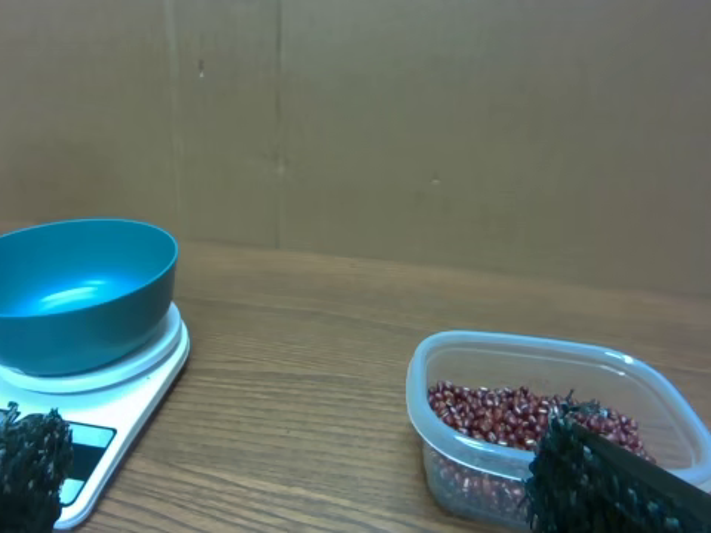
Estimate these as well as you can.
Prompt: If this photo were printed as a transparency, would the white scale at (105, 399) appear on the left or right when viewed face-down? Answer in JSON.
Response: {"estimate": "right"}

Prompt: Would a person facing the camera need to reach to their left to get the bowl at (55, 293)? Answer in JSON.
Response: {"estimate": "no"}

